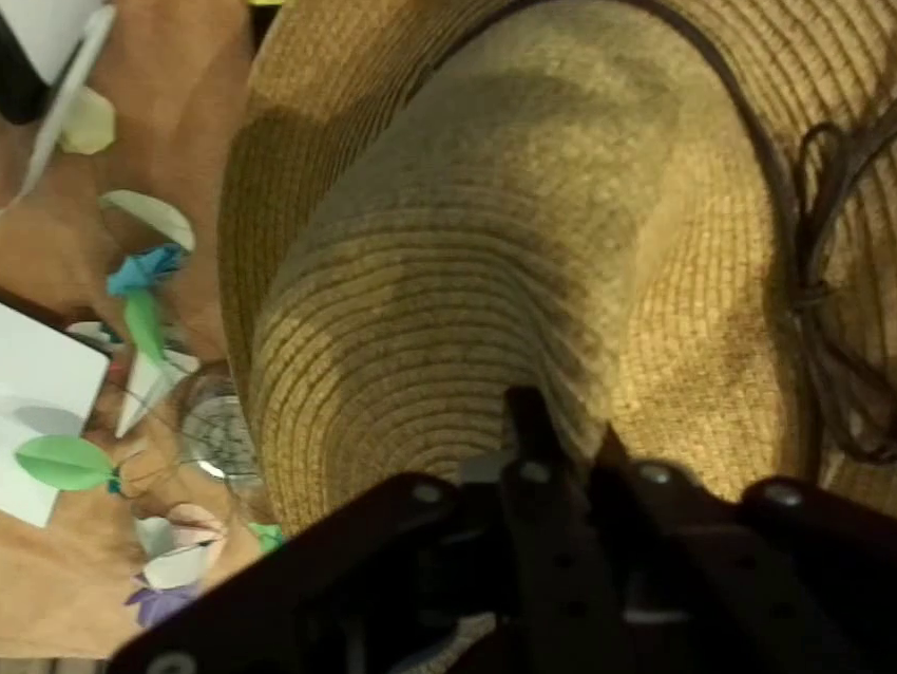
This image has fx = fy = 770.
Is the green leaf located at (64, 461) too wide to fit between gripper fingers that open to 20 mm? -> yes
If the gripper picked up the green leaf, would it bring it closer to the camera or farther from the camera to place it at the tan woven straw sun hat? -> closer
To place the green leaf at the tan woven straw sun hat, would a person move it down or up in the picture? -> up
